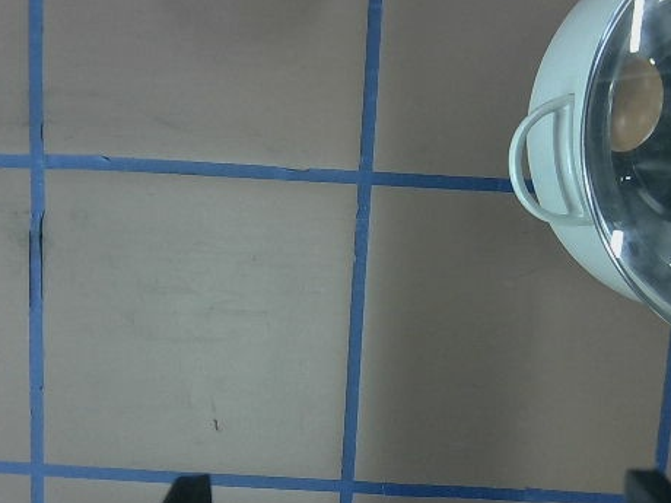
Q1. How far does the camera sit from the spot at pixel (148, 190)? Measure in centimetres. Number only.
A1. 50.2

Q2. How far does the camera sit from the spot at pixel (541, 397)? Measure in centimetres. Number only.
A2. 50.8

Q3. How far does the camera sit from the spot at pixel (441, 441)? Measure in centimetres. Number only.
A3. 51.7

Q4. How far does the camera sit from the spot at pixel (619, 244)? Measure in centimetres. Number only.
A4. 36.6

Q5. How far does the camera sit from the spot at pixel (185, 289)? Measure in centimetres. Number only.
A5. 51.0

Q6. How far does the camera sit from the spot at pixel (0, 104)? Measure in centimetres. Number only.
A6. 49.9

